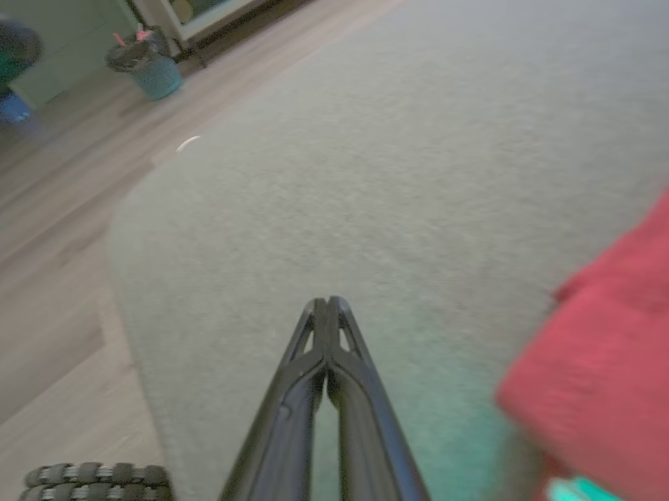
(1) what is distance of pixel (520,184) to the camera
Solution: 16.3 cm
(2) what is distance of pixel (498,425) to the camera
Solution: 10.7 cm
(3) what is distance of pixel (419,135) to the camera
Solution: 21.8 cm
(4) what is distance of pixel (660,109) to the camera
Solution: 16.4 cm
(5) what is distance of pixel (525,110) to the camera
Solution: 19.7 cm
